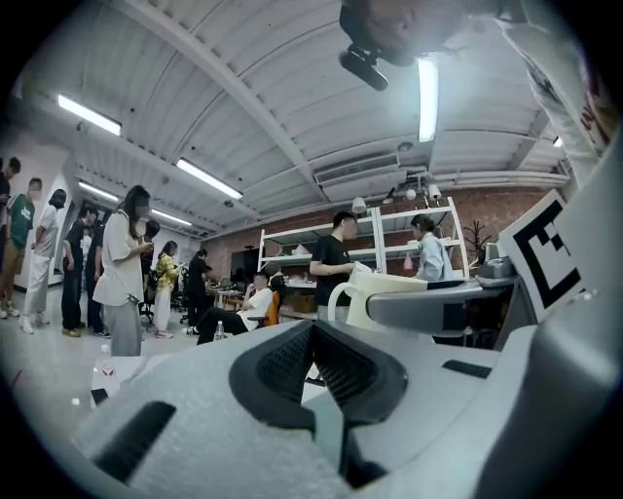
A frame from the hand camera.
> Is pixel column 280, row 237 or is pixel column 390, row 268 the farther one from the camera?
Pixel column 280, row 237.
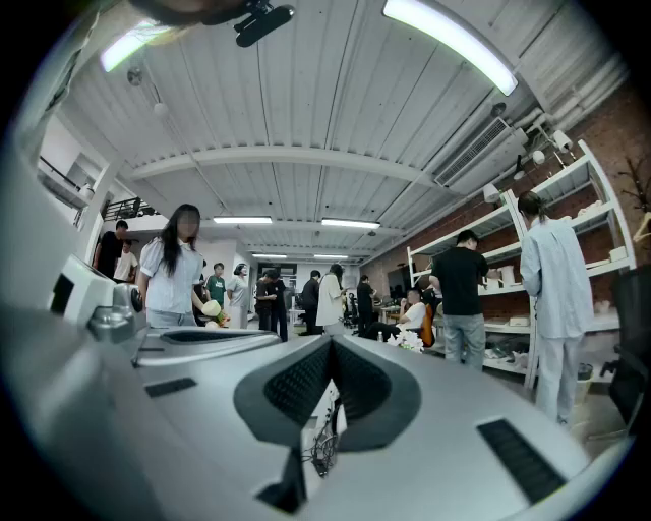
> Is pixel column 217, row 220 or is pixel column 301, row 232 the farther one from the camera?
Pixel column 301, row 232.
